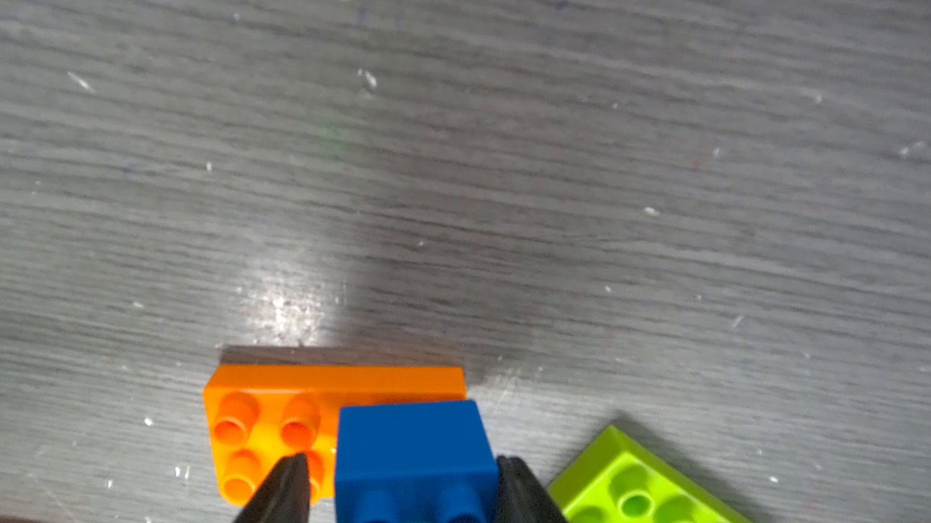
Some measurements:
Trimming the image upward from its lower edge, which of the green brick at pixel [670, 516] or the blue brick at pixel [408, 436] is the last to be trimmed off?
the blue brick
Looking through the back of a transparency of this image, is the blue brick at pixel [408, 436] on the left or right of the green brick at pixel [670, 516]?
right
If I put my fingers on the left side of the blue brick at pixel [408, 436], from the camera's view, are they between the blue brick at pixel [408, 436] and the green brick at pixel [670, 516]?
no
